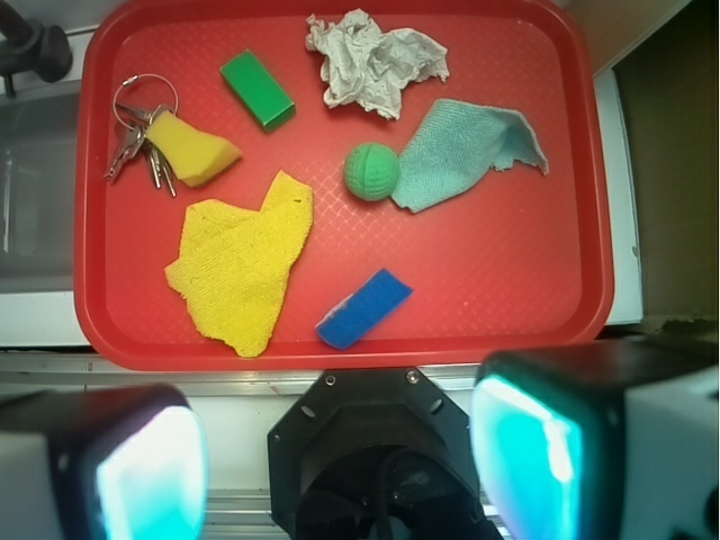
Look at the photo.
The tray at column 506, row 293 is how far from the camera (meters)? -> 0.289 m
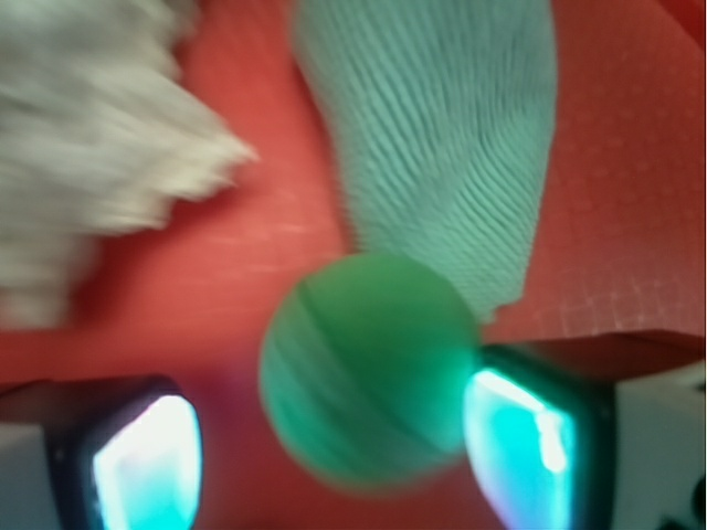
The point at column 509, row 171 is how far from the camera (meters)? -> 0.085 m
